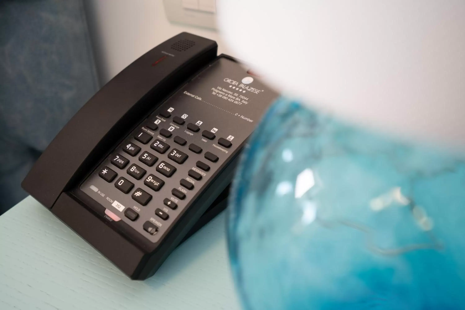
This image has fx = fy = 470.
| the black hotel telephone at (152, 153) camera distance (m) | 0.37 |
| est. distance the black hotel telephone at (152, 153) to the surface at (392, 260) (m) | 0.21 |
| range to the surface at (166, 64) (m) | 0.42 |
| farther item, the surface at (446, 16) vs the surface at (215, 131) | surface at (215, 131) |
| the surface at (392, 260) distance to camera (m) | 0.21 |
